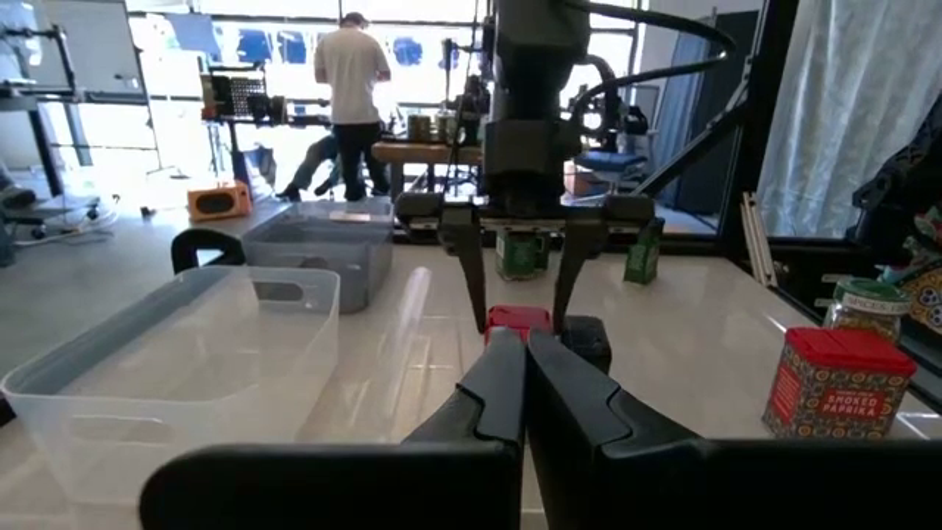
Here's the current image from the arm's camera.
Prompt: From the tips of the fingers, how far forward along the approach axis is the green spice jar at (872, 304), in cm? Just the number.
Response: 23

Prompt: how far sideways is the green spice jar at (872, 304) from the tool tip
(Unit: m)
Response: right by 0.29

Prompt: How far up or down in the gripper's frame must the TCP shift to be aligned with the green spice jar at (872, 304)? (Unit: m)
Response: down by 0.09

